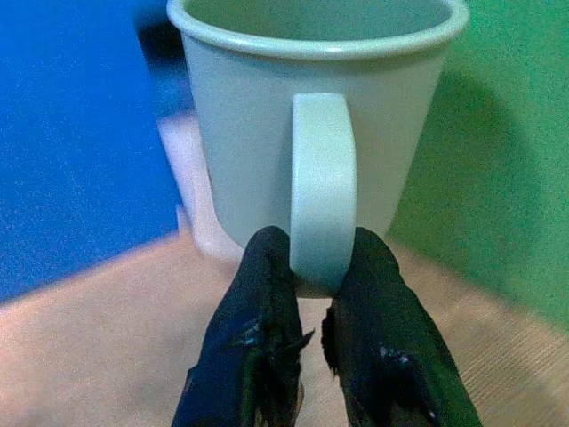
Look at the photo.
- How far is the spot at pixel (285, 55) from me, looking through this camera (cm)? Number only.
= 7.9
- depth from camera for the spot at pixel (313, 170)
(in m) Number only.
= 0.068
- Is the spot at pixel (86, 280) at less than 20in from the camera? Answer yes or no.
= yes
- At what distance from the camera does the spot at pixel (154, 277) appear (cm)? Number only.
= 24.7
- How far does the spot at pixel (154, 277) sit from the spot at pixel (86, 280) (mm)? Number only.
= 53
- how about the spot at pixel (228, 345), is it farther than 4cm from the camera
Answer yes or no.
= yes
